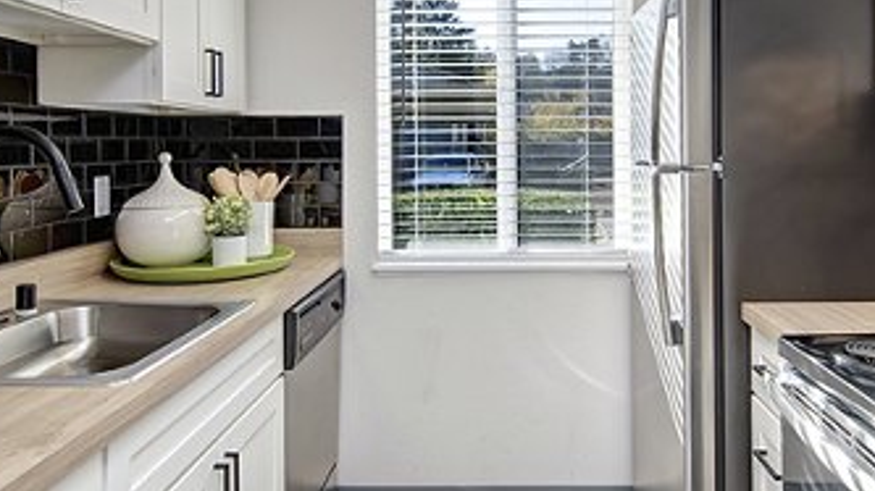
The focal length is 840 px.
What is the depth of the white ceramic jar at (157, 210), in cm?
242.2
